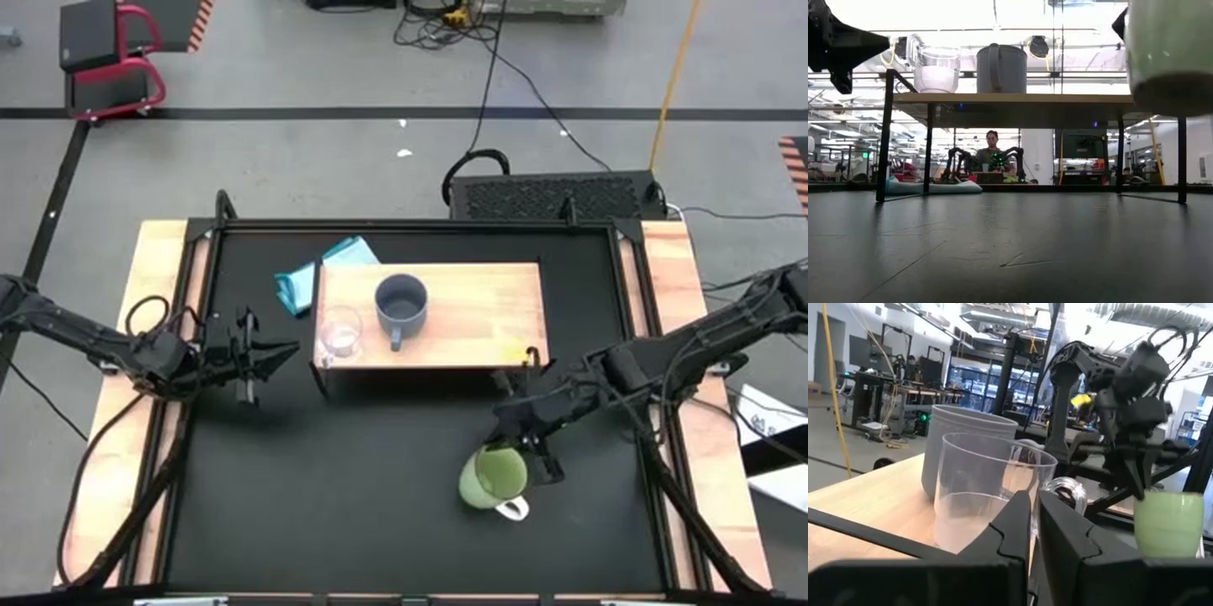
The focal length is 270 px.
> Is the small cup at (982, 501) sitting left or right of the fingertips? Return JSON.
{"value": "left"}
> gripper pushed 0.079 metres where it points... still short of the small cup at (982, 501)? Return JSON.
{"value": false}
